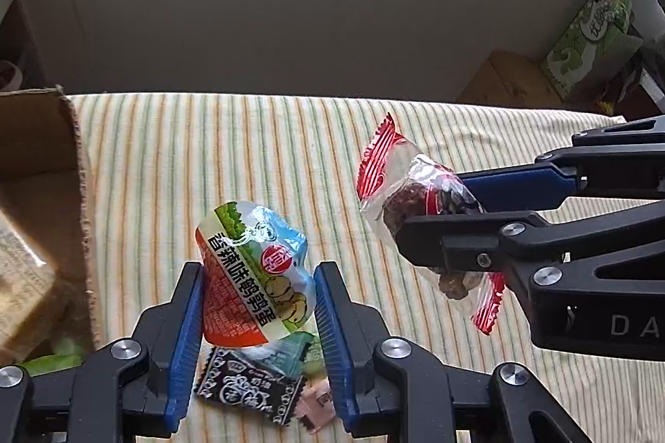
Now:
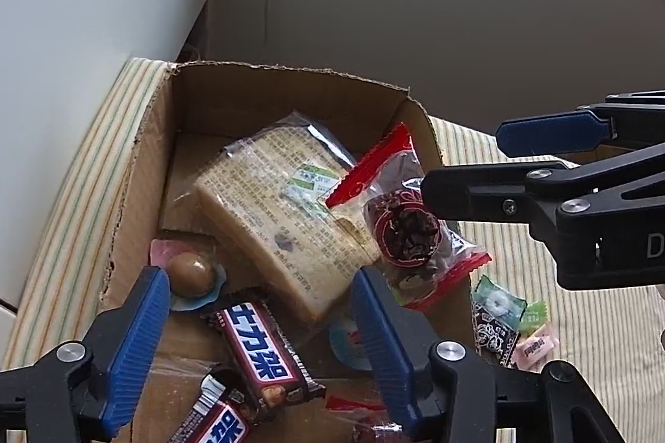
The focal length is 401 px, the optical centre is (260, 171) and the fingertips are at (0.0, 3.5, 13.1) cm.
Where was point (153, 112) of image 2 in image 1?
out of view
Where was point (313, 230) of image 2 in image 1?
out of view
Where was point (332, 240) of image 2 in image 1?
out of view
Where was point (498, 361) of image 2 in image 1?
[270, 417]
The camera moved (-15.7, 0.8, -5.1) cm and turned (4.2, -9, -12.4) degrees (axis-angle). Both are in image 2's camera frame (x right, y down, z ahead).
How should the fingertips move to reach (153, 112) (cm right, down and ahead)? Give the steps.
Same point in image 1: out of view, so can't triangulate
Depth by eye ≈ 22.1 cm
Right of the camera ≈ -6.1 cm
Down from the camera ≈ -3.4 cm
From the fingertips = (right, down, depth) - fingertips = (-6.1, -3.4, 22.1) - (0.0, 3.5, 13.1) = (-6.1, -6.9, 9.0) cm
Between the fingers? no
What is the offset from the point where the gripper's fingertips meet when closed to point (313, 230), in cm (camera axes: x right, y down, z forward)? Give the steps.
Same point in image 1: out of view, so can't triangulate
Depth by eye ≈ 20.6 cm
Right of the camera = (x - centre x) * depth / focal length = (313 - 260) * 20.6 / 401 = 2.7 cm
Down from the camera = (y - centre y) * depth / focal length = (230 - 171) * 20.6 / 401 = 3.0 cm
From the fingertips = (right, down, depth) - fingertips = (2.7, 3.0, 20.6) - (0.0, 3.5, 13.1) = (2.7, -0.5, 7.5) cm
Between the fingers? no
